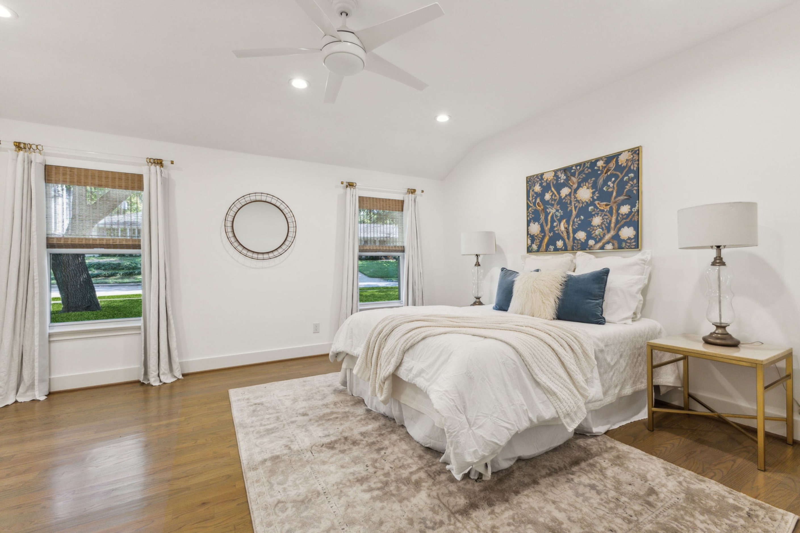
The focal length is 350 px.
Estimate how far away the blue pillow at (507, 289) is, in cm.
332.0
